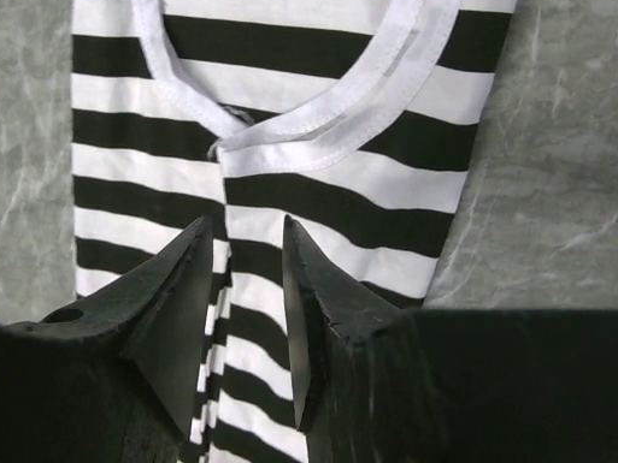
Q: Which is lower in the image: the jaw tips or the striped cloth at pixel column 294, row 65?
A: In the image, the jaw tips appear lower than the striped cloth at pixel column 294, row 65.
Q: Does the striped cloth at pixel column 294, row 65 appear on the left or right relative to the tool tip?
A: From what I can see, right.
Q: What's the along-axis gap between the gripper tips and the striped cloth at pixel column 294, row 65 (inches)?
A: About 3.4 inches.
